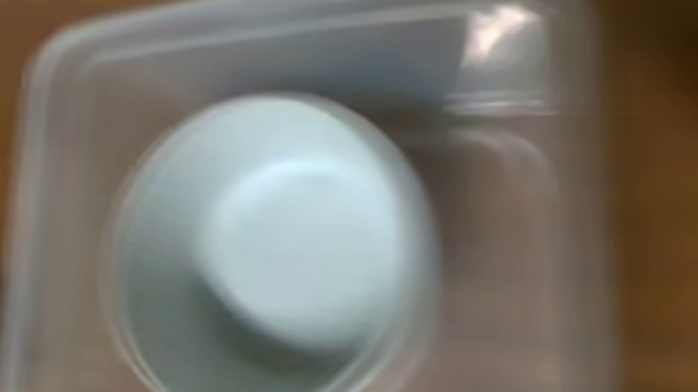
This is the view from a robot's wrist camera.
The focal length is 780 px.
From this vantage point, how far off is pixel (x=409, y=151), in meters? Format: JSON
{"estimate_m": 0.33}
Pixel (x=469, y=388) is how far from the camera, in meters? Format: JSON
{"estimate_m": 0.31}
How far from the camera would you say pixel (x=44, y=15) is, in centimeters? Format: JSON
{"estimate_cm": 42}
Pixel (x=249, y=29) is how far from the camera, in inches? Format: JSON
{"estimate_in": 10}
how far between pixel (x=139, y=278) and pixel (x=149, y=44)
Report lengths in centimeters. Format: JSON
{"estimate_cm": 9}
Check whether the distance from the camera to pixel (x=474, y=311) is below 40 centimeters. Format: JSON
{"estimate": true}
